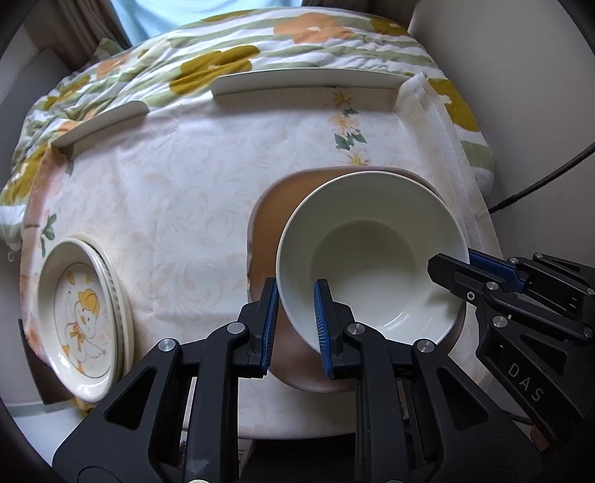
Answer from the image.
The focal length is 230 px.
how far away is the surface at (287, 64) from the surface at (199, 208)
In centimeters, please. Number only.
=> 55.7
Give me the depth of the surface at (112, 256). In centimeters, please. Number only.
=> 19.3
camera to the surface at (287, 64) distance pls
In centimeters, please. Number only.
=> 53.5
